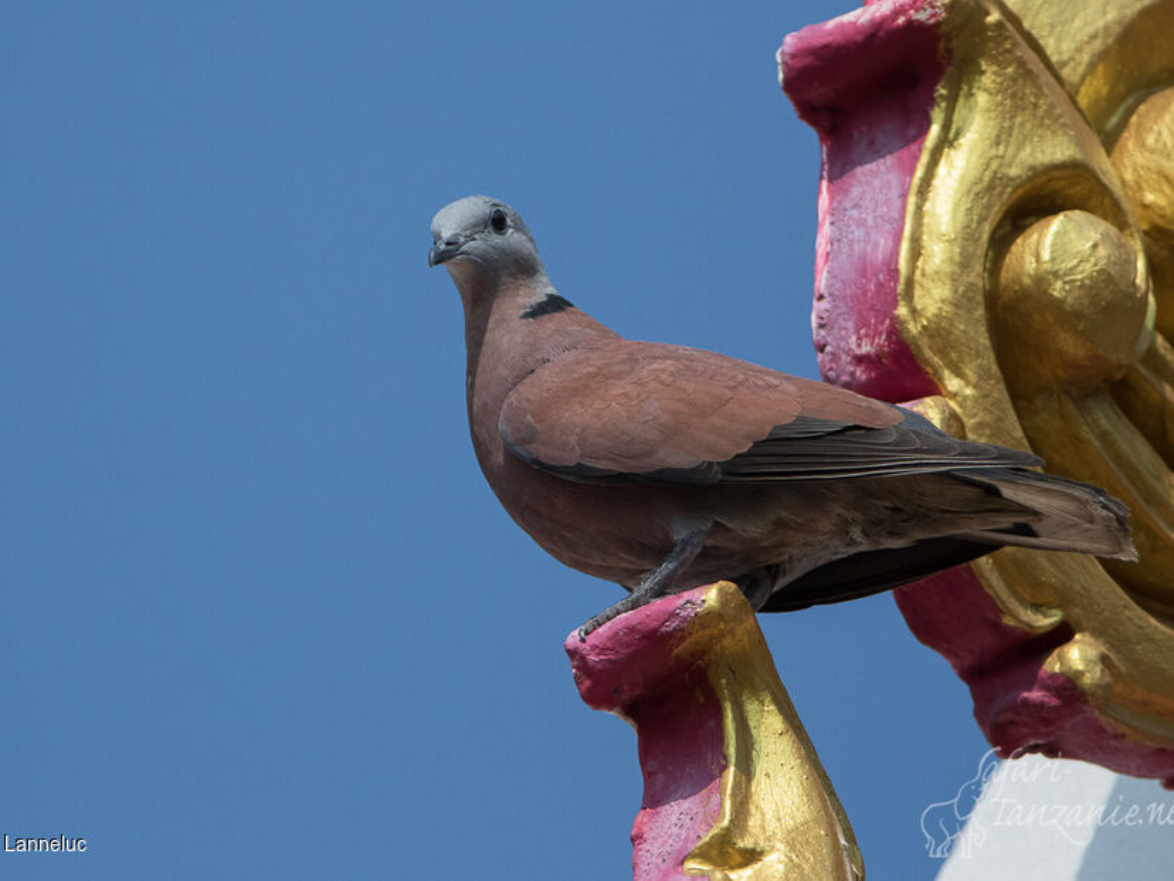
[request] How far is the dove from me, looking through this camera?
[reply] 67.6 cm
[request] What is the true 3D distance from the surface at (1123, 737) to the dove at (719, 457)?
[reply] 18.2 cm
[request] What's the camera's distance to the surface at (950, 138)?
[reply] 76.5 cm
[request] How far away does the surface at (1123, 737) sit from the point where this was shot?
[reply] 77.4 cm
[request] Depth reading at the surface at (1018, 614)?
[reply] 75.0 cm
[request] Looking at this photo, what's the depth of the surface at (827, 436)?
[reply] 68.1 cm
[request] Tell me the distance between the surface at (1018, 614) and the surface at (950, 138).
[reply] 14.1 cm
